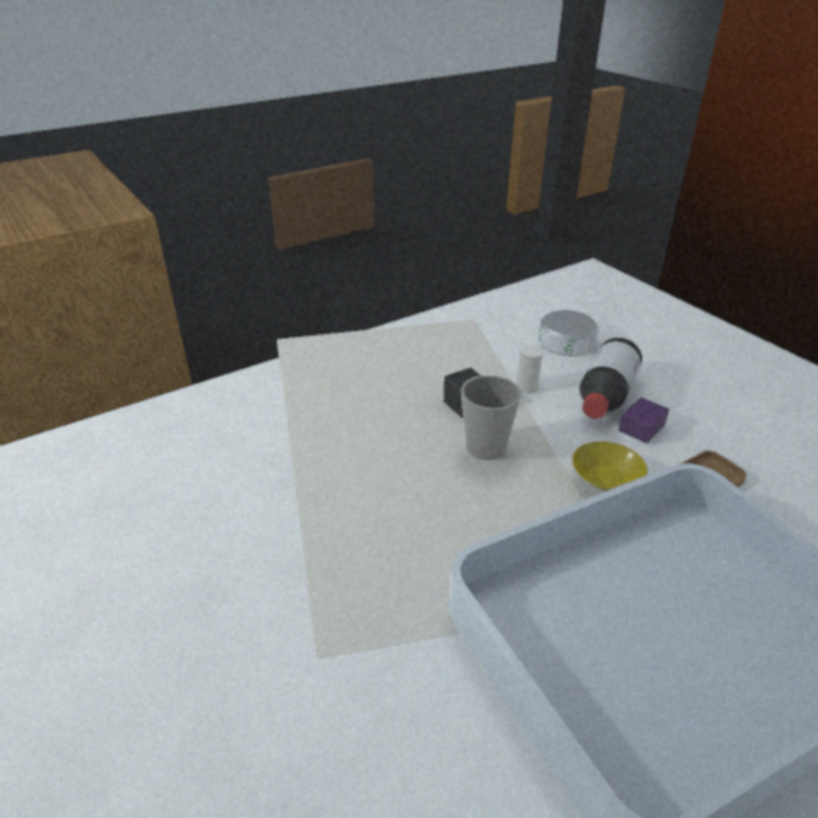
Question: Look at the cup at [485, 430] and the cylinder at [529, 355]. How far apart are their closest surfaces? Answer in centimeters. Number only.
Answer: 9.9

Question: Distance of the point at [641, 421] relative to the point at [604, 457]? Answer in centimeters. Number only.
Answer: 7.7

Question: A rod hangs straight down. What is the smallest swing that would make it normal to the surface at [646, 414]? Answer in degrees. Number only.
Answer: 1

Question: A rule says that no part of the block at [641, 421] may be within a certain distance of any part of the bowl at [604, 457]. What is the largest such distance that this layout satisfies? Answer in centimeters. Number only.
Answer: 5.4

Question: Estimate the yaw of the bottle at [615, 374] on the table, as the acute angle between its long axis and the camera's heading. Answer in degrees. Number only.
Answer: 27

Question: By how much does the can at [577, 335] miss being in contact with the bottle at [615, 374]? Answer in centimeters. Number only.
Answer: 3.7

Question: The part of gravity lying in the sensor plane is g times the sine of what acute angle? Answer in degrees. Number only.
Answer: 54

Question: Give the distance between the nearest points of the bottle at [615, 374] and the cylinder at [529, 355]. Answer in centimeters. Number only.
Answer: 5.6

